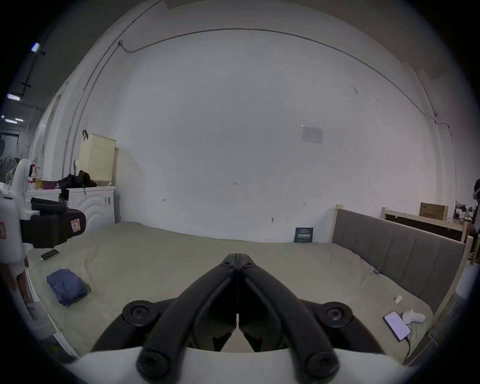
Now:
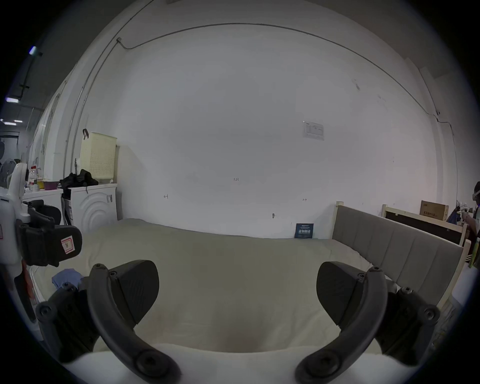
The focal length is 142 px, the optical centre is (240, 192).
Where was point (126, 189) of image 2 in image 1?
[124, 192]
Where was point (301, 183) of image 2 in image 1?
[300, 186]
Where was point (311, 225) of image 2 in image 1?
[311, 229]
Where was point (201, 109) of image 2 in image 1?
[200, 113]
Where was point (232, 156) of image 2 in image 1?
[231, 160]
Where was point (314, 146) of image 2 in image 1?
[313, 150]
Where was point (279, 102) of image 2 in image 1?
[277, 106]
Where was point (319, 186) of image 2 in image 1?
[318, 190]
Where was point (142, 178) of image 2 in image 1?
[141, 181]
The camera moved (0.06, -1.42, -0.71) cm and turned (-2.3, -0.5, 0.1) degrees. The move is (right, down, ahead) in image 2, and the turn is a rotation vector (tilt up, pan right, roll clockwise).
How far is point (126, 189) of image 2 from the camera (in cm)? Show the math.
Same point in image 1: (124, 192)
Lens distortion: too large to triangulate
Depth by eye ≈ 122.7 cm
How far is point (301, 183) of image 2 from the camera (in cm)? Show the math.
Same point in image 1: (300, 186)
Lens distortion: small
With the camera's turn undone = (300, 186) rotated by (2.3, 0.5, -0.1) degrees = (302, 180)
Disparity in y = 180 − 183 = -3 px, too small to triangulate
Depth by eye ≈ 117.3 cm
